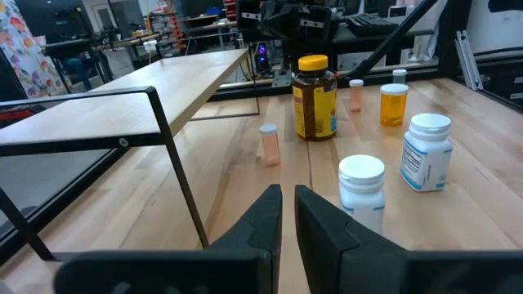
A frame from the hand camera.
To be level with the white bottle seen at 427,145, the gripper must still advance 7.4 inches.
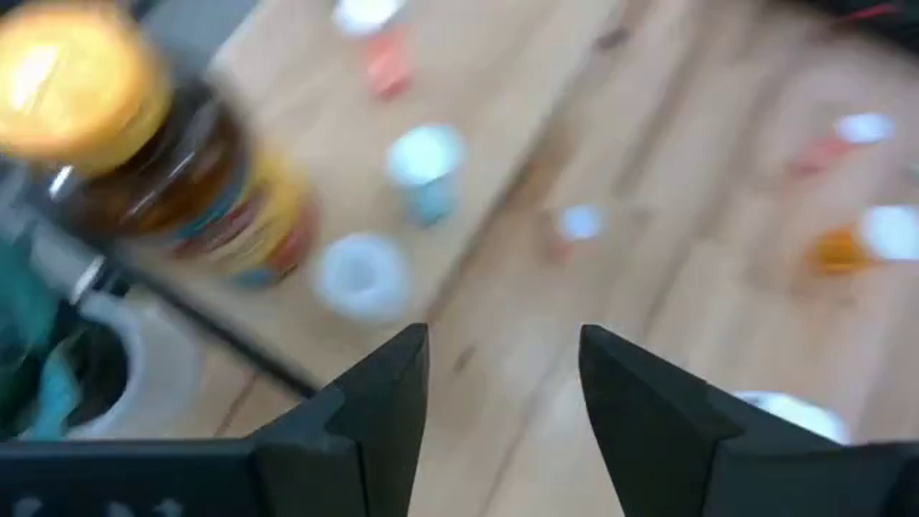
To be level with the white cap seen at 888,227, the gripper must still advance 9.3 inches.
